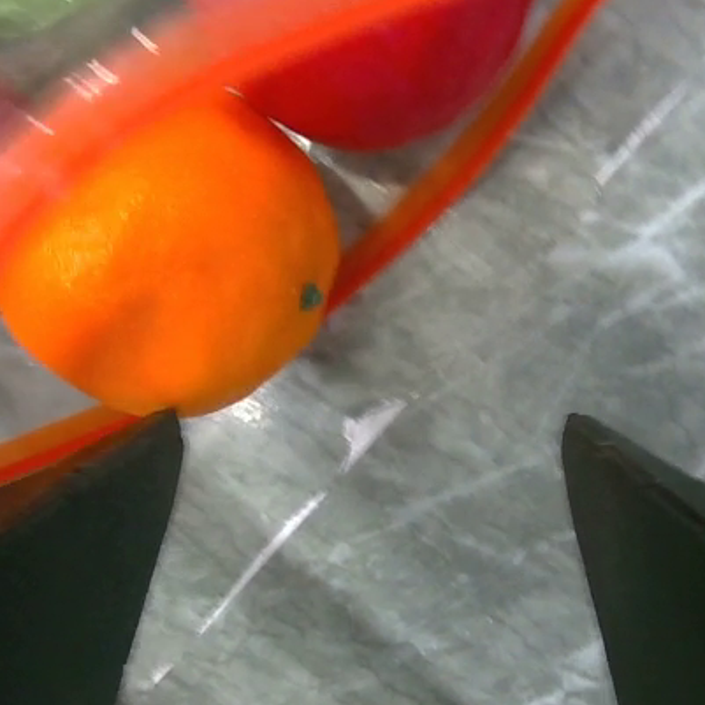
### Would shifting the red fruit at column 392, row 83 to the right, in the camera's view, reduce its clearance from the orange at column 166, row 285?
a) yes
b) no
b

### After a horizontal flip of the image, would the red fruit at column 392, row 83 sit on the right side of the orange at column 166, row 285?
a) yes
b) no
b

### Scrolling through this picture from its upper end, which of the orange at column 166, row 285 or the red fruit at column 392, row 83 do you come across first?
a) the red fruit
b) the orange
a

